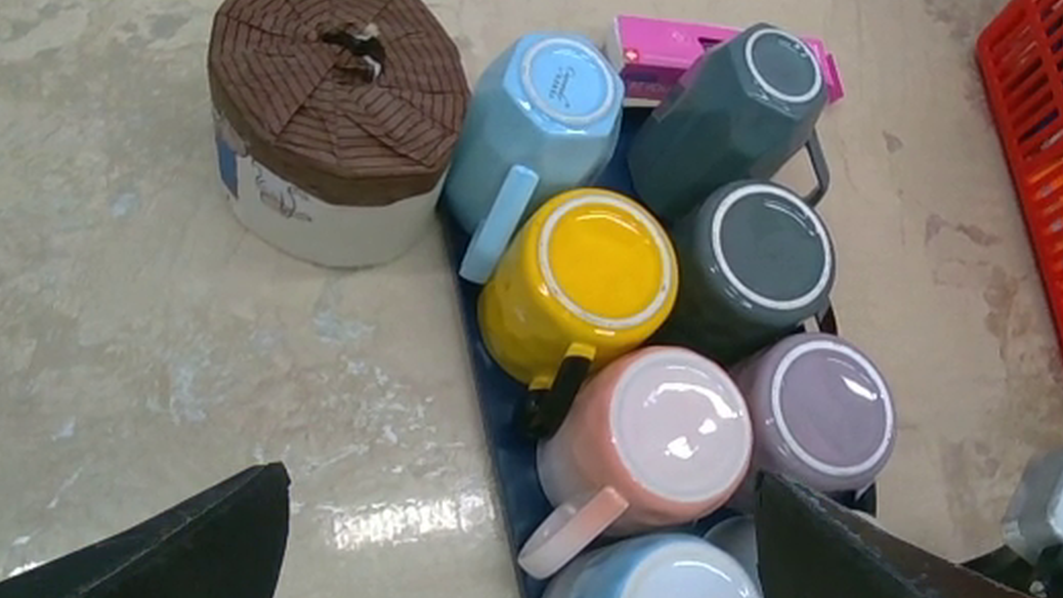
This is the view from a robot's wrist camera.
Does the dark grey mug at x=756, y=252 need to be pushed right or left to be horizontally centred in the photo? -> left
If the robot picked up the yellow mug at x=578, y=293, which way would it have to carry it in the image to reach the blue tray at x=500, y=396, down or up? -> down
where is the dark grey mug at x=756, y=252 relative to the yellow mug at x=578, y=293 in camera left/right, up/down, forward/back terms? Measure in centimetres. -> right 9.3, up 2.4, forward 3.7
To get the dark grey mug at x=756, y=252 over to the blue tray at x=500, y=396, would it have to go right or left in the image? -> left
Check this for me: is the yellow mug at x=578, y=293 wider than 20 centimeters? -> No.
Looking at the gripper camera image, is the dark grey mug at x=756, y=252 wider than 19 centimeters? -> No.
